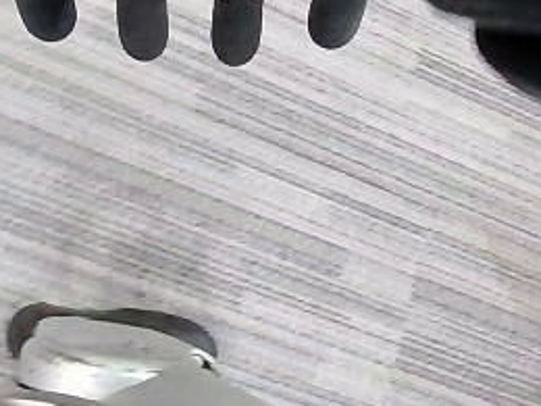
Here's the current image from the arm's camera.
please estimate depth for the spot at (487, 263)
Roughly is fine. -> ~73 cm
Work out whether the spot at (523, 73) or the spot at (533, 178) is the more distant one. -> the spot at (533, 178)
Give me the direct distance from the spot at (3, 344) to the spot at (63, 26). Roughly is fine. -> ~44 cm
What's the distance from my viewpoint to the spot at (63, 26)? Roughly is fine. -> ~16 cm
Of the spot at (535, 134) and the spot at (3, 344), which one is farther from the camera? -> the spot at (535, 134)
